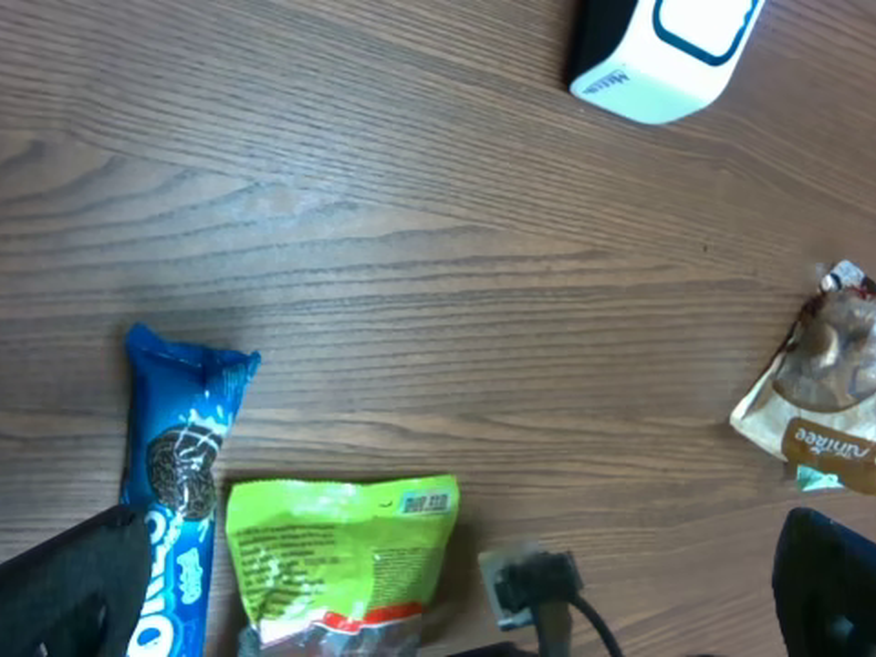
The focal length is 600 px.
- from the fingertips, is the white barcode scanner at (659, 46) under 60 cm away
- yes
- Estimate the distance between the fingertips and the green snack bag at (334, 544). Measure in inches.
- 10.0 in
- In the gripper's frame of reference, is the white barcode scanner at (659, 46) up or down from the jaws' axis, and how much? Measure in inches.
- 2.8 in up
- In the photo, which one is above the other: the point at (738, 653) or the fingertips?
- the fingertips
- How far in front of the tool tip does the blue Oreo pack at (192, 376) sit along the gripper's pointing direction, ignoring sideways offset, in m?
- 0.164 m
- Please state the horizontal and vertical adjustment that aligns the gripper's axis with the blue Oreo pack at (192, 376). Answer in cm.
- 12.0 cm to the left; 6.7 cm down
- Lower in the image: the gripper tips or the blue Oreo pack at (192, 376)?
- the gripper tips
